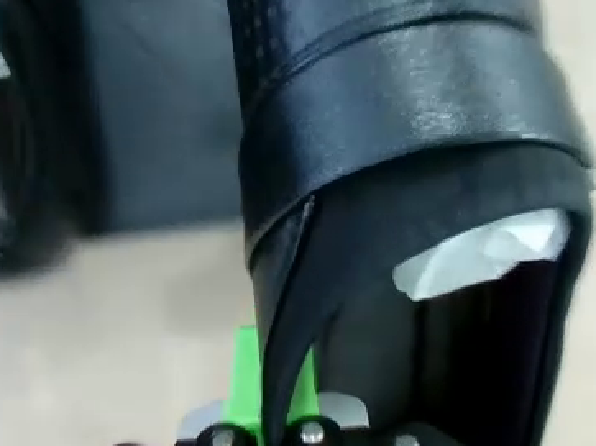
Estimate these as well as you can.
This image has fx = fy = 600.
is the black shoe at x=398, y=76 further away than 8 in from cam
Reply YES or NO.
NO

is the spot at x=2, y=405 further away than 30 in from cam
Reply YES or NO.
NO

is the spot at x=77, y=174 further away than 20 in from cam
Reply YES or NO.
NO

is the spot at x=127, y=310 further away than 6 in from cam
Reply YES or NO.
YES

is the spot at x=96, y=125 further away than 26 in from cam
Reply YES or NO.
NO

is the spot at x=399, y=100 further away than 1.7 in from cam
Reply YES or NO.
YES

